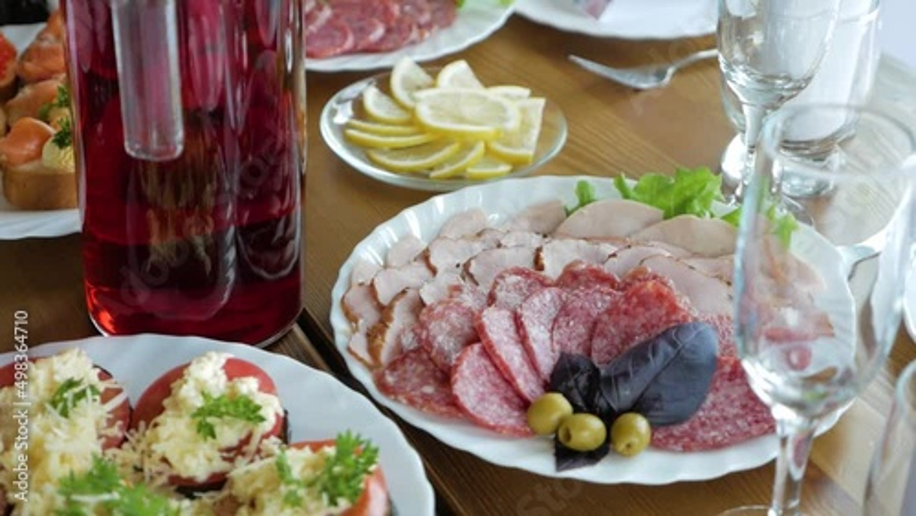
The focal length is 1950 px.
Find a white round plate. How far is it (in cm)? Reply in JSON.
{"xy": [479, 436], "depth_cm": 89.3}
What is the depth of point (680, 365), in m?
0.898
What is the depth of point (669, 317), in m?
0.930
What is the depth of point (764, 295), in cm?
78.8
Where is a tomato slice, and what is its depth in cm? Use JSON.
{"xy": [165, 390], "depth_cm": 86.4}
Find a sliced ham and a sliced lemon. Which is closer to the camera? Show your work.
Sliced ham: at (609, 220), depth ≈ 103.7 cm
Sliced lemon: at (466, 112), depth ≈ 117.5 cm
Comparison: 103.7 < 117.5
Closer: sliced ham
